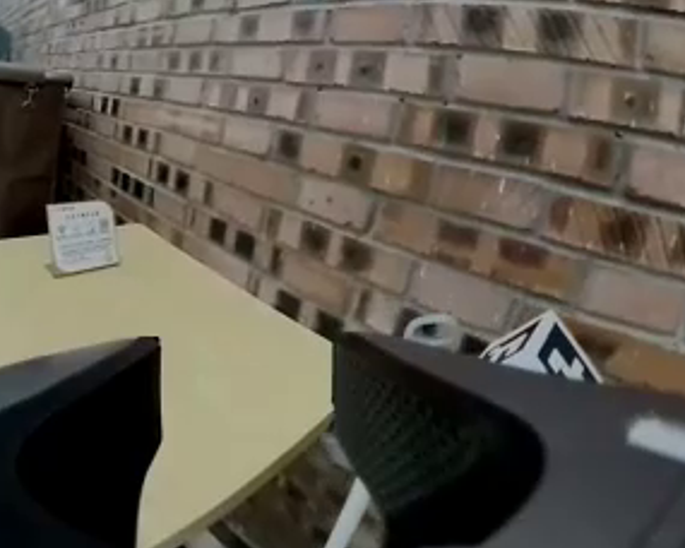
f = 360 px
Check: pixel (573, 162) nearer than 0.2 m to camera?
No.
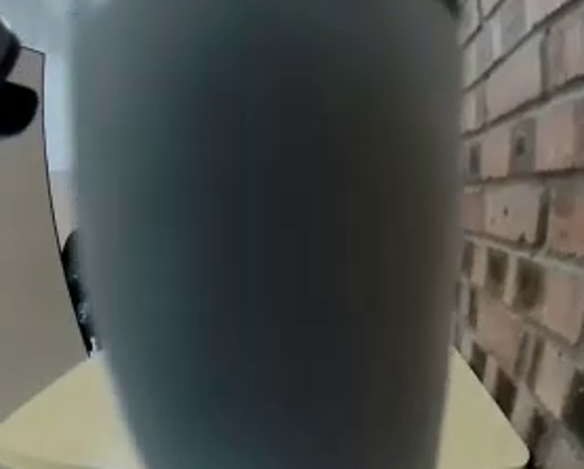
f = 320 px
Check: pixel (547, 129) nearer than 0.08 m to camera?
No.
